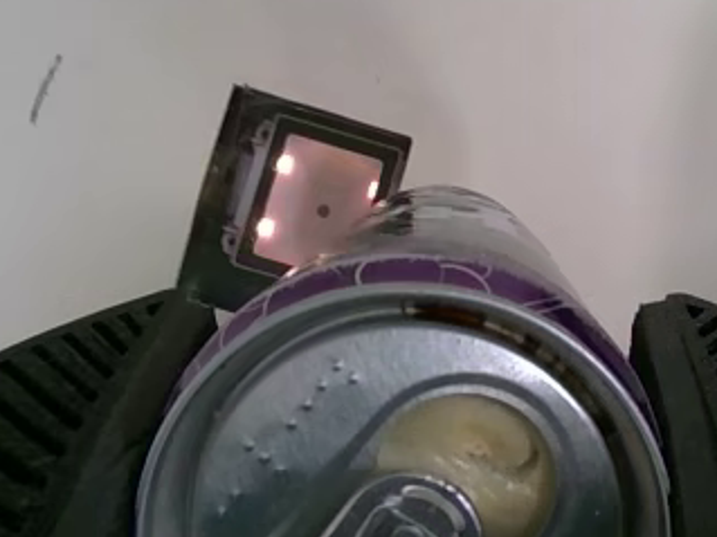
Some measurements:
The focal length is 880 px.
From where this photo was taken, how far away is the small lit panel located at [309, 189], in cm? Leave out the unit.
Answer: 28.3
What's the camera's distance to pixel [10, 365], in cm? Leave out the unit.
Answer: 10.8
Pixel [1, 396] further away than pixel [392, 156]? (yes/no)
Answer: No
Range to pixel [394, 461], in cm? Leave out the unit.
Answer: 9.8
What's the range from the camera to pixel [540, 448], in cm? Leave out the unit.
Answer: 9.6
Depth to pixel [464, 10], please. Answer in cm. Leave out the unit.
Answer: 27.1
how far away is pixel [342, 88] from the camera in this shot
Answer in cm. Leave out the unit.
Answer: 27.8
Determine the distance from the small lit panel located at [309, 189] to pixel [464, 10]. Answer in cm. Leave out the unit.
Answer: 7.5
